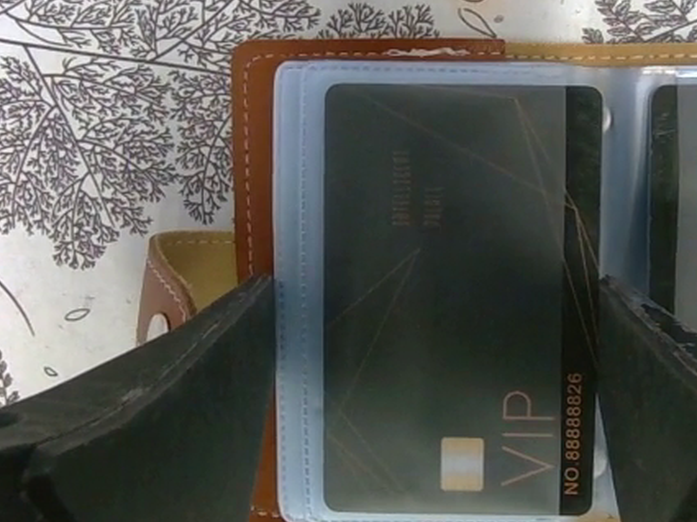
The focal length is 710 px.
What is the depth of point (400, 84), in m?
0.132
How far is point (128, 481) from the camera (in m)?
0.076
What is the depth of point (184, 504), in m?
0.091
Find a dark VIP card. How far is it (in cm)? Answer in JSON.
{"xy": [464, 163], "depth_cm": 13.2}
